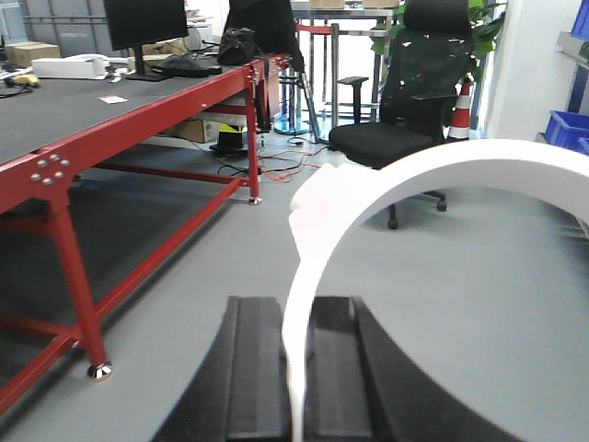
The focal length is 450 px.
I want to know how far the spot at pixel x=445, y=214 is from the camera. Use feet.
8.1 feet
I want to know how far the spot at pixel x=424, y=246 is from the camera. Use feet.
7.2 feet
I want to know how far the spot at pixel x=500, y=270 is from the camera. Use feet.
6.6 feet
I want to know how far the spot at pixel x=503, y=356 is from the camera. Use feet.
5.1 feet
I want to know how far the spot at pixel x=431, y=29 is from the camera. Use feet.
8.0 feet
I want to know how far the spot at pixel x=516, y=29 is from the camera. Use feet.
8.3 feet
So how far away from us is the spot at pixel x=156, y=267 in this picture? Use feet.
6.8 feet
